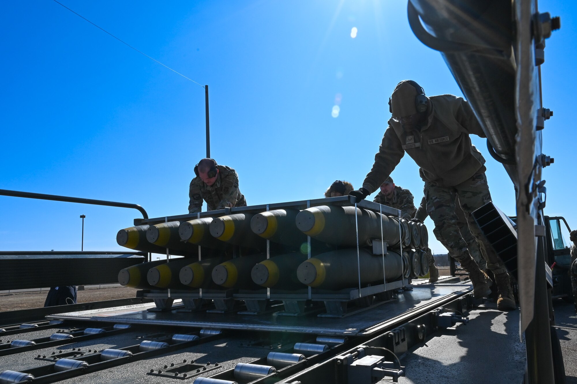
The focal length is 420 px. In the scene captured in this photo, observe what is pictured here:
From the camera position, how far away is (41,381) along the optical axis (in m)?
1.80

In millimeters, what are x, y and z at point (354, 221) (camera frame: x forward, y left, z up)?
(3398, -529, -239)

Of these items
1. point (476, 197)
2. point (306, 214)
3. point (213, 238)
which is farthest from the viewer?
point (476, 197)

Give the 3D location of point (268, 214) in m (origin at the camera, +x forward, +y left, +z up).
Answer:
(3.27, 0.15, -0.17)

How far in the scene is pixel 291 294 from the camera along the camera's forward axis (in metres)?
3.31

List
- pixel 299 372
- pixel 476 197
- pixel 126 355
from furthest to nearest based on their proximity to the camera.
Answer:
pixel 476 197, pixel 126 355, pixel 299 372

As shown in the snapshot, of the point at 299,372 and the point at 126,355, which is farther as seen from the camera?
the point at 126,355

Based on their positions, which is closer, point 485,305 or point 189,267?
point 189,267

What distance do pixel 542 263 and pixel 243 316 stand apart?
2560 millimetres

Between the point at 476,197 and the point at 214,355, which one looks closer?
the point at 214,355

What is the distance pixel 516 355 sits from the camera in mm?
2334

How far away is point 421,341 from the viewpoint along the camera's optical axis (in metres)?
2.76

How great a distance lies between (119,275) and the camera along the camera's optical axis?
13.0 feet

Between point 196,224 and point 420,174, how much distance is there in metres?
2.89

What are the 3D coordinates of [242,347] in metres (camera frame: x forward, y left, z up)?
(2.54, 0.28, -0.93)

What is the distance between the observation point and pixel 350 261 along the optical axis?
10.8 ft

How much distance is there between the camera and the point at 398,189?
324 inches

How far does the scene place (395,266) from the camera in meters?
4.13

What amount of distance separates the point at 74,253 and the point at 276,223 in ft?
8.69

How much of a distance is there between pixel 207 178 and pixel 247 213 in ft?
8.25

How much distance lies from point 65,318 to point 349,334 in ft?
8.23

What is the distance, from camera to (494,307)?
4.52 m

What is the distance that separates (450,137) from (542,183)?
3.29m
